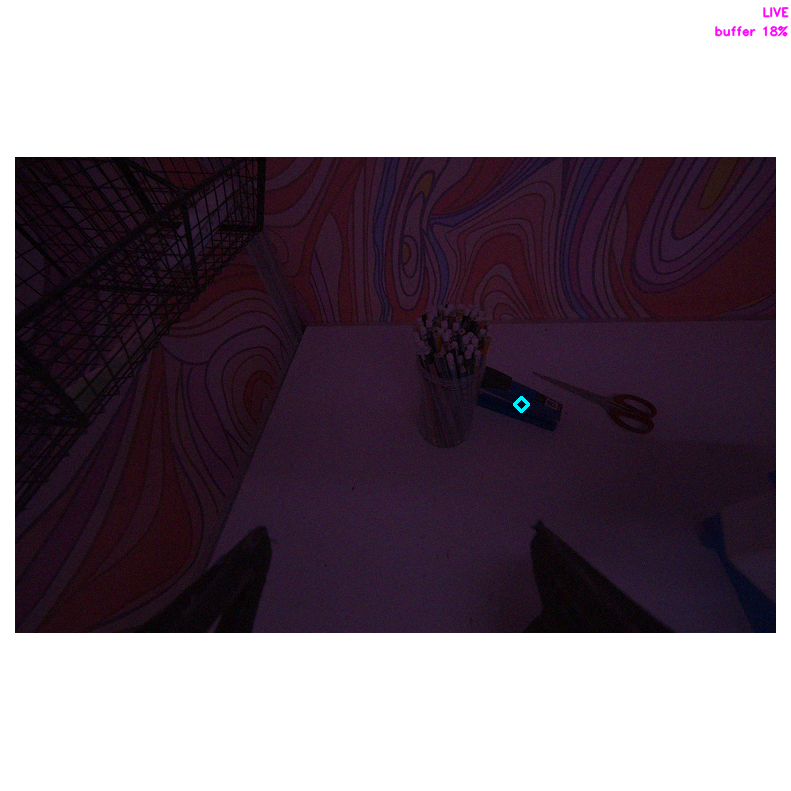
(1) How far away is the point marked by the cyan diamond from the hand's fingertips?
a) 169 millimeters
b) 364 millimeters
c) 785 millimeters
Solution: b
